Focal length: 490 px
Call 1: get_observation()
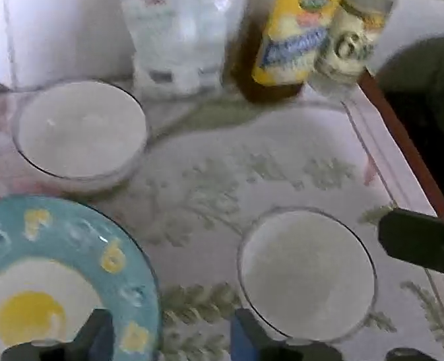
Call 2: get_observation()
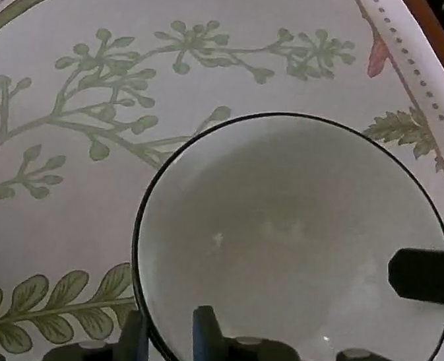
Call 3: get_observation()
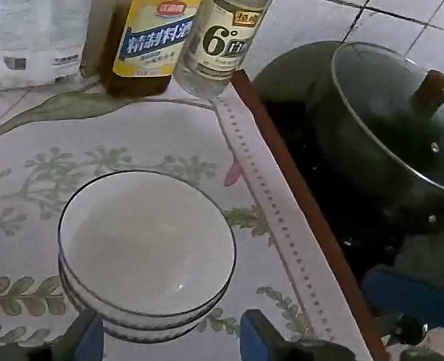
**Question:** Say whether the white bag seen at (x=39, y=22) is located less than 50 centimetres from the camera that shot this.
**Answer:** Yes.

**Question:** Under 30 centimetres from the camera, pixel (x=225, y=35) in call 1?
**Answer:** No.

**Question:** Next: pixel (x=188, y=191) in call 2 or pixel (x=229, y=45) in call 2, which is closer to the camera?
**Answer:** pixel (x=188, y=191) in call 2

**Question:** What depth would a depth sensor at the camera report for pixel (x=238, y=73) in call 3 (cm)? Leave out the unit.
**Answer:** 62.5

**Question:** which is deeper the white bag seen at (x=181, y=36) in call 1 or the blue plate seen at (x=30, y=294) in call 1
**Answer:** white bag

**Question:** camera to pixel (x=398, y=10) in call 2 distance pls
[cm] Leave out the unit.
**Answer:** 35.0

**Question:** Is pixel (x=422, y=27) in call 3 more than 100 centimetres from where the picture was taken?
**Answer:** No.

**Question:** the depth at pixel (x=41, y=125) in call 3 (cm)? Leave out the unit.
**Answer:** 45.1

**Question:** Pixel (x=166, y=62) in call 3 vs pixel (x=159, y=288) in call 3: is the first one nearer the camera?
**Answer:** No.

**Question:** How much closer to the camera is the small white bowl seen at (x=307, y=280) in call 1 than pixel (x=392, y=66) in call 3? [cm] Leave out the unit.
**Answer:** 17.1

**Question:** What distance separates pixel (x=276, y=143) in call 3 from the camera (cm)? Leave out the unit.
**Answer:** 56.7

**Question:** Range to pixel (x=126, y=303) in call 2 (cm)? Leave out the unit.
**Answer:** 21.7

